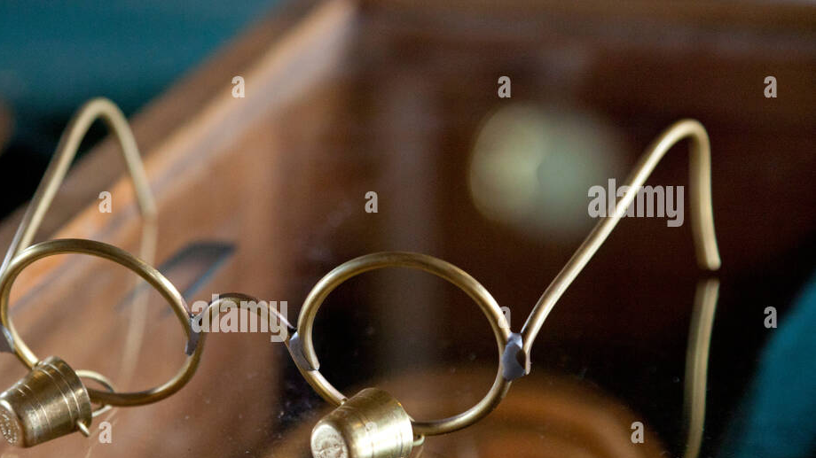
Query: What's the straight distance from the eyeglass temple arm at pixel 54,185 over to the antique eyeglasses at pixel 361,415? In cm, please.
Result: about 14.0 cm
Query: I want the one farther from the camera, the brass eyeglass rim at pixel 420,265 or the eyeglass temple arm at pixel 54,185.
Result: the eyeglass temple arm
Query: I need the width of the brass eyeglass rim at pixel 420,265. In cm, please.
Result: about 4.5 cm
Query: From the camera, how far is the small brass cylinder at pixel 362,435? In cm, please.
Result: about 44.3 cm
